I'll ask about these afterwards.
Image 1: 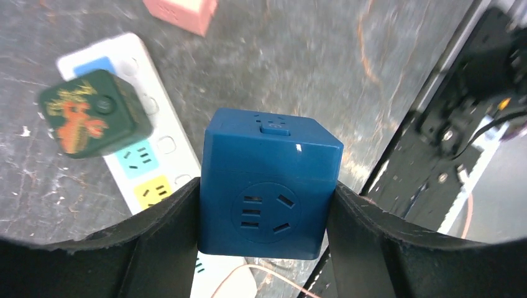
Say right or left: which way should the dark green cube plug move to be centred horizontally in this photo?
right
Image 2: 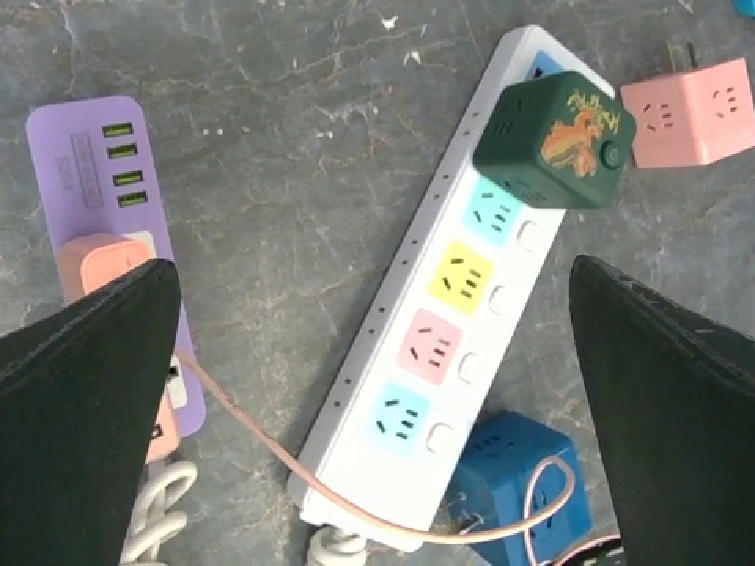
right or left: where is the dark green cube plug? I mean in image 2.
right
